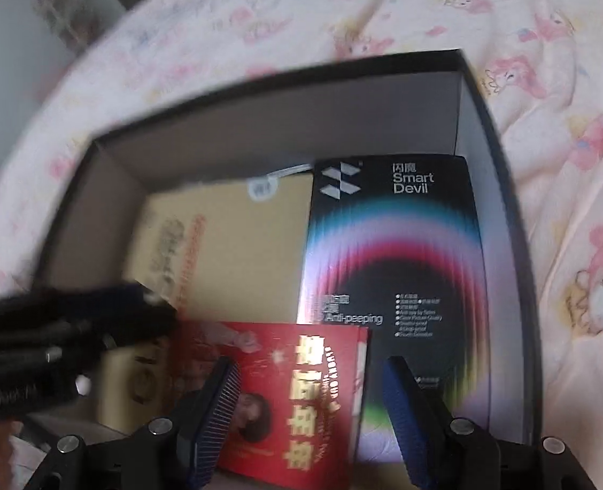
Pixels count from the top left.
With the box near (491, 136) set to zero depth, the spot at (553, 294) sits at 3.0 cm.
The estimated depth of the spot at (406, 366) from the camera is 10.4 cm.
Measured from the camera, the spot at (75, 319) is 13.1 cm away.
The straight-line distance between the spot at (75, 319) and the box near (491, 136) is 21.1 cm.
